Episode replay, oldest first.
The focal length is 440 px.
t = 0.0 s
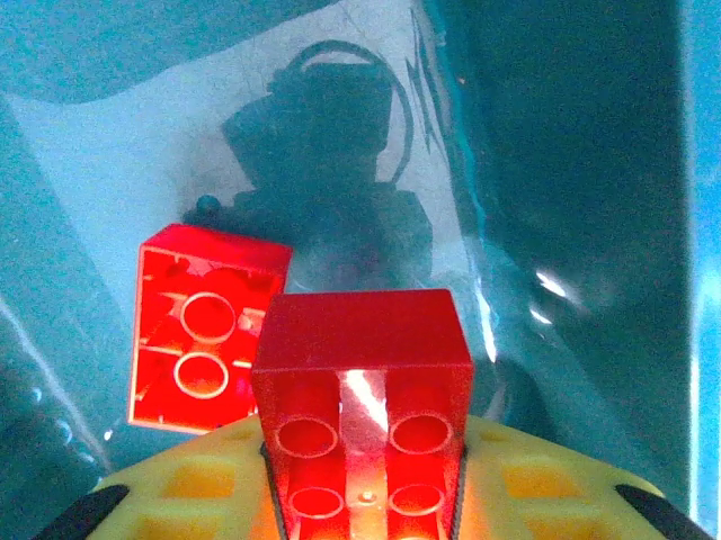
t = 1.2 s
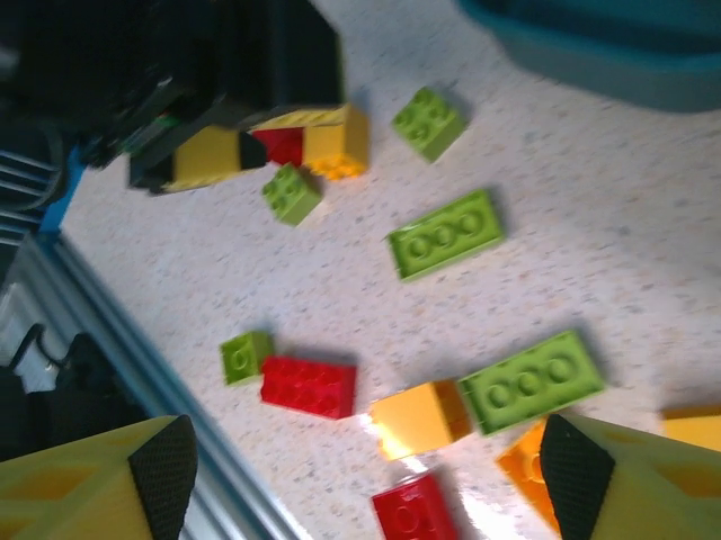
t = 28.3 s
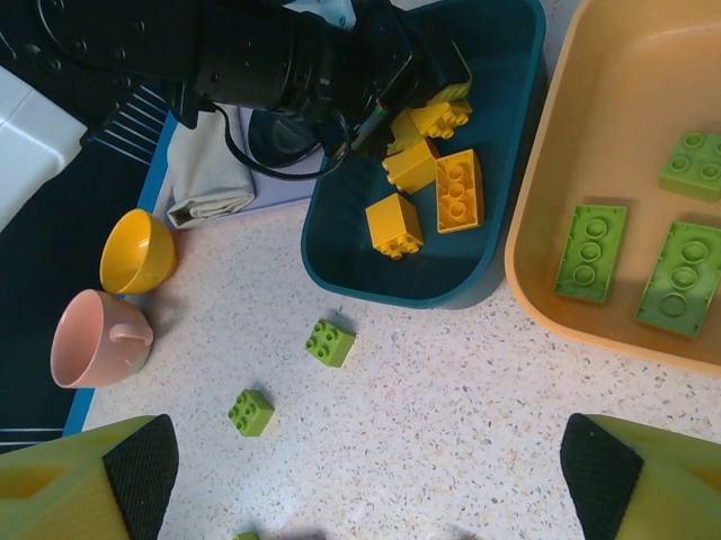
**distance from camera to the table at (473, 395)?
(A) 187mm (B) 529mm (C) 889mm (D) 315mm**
(D) 315mm

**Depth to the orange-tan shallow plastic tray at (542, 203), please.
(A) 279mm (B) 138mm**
(A) 279mm

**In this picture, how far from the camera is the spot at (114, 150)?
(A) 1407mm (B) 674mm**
(B) 674mm

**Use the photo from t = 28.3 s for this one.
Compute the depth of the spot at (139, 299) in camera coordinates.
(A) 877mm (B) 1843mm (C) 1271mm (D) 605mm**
(D) 605mm

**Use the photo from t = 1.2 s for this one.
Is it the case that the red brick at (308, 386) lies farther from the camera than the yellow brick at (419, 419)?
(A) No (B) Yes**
(B) Yes

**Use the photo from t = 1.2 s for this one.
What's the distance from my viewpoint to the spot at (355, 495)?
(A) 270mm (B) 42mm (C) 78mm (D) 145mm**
(A) 270mm

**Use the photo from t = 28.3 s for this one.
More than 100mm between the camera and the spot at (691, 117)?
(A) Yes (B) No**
(A) Yes

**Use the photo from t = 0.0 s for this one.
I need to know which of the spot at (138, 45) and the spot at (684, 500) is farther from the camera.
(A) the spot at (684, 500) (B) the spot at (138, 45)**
(B) the spot at (138, 45)

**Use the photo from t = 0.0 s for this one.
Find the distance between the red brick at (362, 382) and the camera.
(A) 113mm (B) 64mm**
(B) 64mm

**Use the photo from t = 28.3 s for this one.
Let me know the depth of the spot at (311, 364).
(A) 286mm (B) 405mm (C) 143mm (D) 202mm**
(B) 405mm

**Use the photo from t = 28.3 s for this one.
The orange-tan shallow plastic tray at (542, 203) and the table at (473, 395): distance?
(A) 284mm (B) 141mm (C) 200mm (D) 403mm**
(B) 141mm

